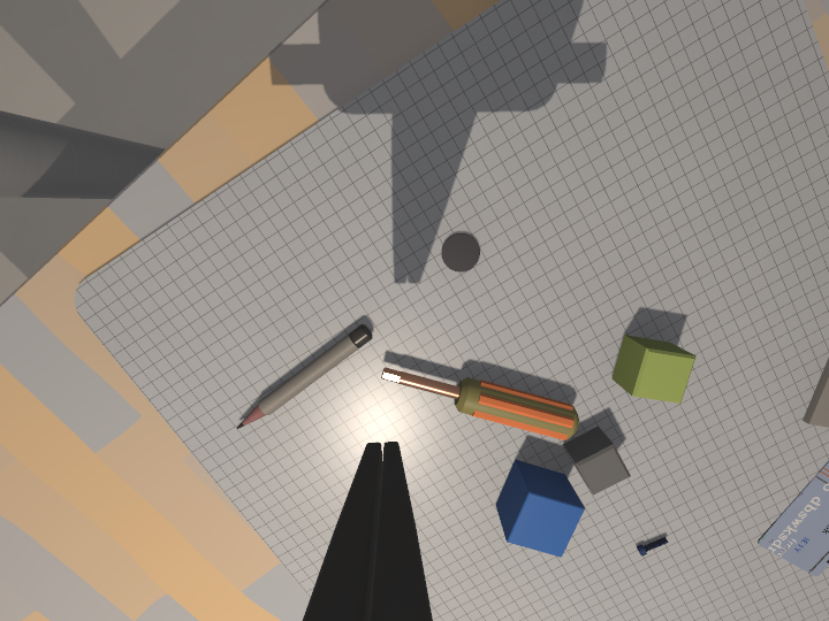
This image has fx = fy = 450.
The TCP must translate sideways to align with the block at <653, 369>, by 14.1cm right.
The TCP must translate sideways to align with the cube at <538, 508>, by 8.3cm right.
The TCP must translate sideways to align with the coin, by 4.1cm right.
The TCP must translate sideways to align with pixel <564, 27>, by 9.0cm right.
The TCP must translate sideways to align with the block at <596, 460>, by 11.8cm right.
The TCP must translate sideways to align with the pen, by 4.5cm left.
The distance from the fingertips to the bolt is 22.5cm.
The gap from the gripper tips to the screwdriver is around 9.6cm.
